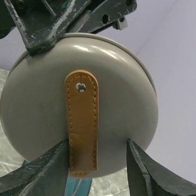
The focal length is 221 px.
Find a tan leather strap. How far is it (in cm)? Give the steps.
Pixel: (82, 120)
Edge pixels: (67, 124), (98, 122)
Size in pixels = sqrt((98 - 67)^2 + (124 - 122)^2) = 31 px
Actual size: about 1.8 cm
Depth = focal length * actual size / size in pixels = 221 * 1.8 / 31 = 12.8 cm
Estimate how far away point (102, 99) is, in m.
0.13
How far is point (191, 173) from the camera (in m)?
0.65
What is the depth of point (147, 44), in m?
0.88
